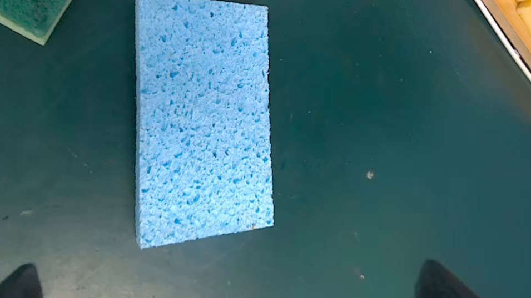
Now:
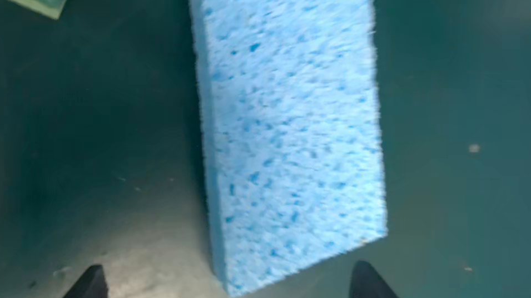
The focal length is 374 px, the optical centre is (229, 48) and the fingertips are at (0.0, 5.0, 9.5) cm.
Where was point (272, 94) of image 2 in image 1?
[185, 107]
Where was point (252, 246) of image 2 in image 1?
[161, 212]
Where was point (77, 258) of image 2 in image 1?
[39, 205]
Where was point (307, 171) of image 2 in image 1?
[209, 166]
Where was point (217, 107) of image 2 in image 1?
[143, 112]
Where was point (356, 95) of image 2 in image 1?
[252, 116]
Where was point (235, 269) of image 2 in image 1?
[146, 227]
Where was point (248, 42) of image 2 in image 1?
[169, 70]
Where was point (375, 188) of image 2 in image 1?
[265, 188]
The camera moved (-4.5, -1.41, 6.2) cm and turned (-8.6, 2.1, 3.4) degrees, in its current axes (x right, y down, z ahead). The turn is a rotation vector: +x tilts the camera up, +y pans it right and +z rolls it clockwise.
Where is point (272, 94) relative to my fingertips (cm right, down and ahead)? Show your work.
Match in image 1: (185, 107)
Lens distortion: small
Without the rotation = (185, 107) rotated by (8.6, -2.1, -3.4) degrees = (174, 53)
Parallax in x = 174 - 272 = -98 px
Pixels from centre = 174 - 229 = -55 px
Depth = (focal length * move right - pixels from centre * move ahead) / parallax = (374 * (-4.5) - (-55) * 6.2) / (-98) = (-1683 - (-341)) / (-98) = -1342 / (-98) = 13.7 cm
Right of the camera = (x - centre x) * depth / focal length = (272 - 229) * 13.7 / 374 = 1.6 cm
Down from the camera = (y - centre y) * depth / focal length = (94 - 48) * 13.7 / 374 = 1.7 cm
From the fingertips = (right, down, depth) - fingertips = (1.6, 1.7, 13.7) - (0.0, 5.0, 9.5) = (1.6, -3.3, 4.2) cm
Between the fingers? no
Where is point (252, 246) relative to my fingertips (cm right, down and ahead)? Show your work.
Match in image 1: (161, 212)
Lens distortion: small
Without the rotation = (161, 212) rotated by (8.6, -2.1, -3.4) degrees = (158, 154)
Parallax in x = 158 - 252 = -94 px
Pixels from centre = 158 - 229 = -71 px
Depth = (focal length * move right - pixels from centre * move ahead) / parallax = (374 * (-4.5) - (-71) * 6.2) / (-94) = (-1683 - (-440.2)) / (-94) = -1242.8 / (-94) = 13.2 cm
Right of the camera ~ 0.8 cm
Down from the camera ~ 6.5 cm
From the fingertips = (right, down, depth) - fingertips = (0.8, 6.5, 13.2) - (0.0, 5.0, 9.5) = (0.8, 1.5, 3.7) cm
Between the fingers? no
